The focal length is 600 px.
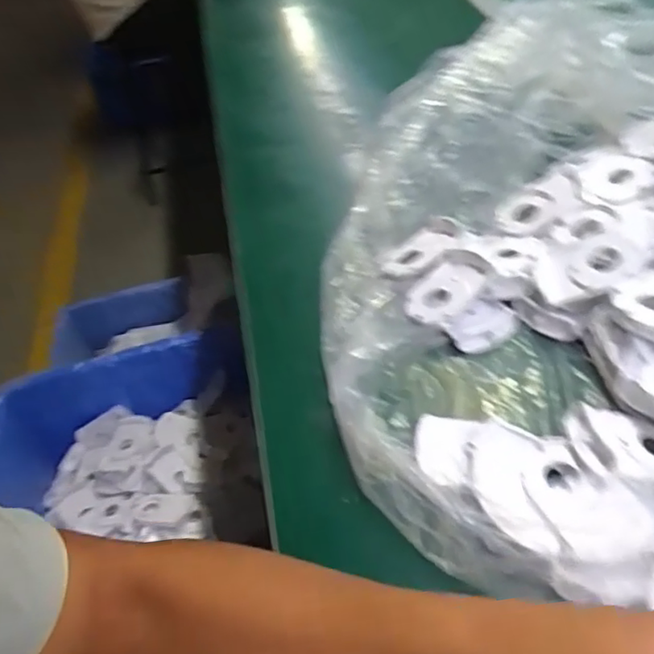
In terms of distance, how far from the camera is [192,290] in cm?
147.0

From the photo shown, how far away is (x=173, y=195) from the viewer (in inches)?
85.75

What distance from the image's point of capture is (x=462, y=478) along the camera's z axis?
1.358ft

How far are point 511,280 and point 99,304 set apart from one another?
48.50 inches

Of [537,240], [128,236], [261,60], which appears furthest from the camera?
[128,236]

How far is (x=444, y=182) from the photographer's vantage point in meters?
0.63

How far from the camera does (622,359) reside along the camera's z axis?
442mm

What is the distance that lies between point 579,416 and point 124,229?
2.19 m

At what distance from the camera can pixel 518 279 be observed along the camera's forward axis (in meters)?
0.51

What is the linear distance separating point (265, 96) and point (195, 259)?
24.93 inches

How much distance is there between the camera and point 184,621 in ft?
1.09

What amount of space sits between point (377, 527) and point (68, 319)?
123.8cm

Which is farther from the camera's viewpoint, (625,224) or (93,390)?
(93,390)

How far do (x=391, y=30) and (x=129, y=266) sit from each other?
4.738ft

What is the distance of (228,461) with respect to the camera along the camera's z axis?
2.947ft

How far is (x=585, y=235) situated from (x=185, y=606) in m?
0.42

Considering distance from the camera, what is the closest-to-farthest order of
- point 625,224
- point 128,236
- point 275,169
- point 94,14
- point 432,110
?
1. point 625,224
2. point 432,110
3. point 275,169
4. point 94,14
5. point 128,236

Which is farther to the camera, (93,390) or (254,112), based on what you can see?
(93,390)

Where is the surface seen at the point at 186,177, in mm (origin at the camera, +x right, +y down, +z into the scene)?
(-495, -527, 2112)

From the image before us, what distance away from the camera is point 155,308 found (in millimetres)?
1535

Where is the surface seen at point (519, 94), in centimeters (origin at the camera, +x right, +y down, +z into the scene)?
(19.6, -23.7, 61.2)

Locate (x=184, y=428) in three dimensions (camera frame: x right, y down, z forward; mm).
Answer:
(-224, 160, 940)
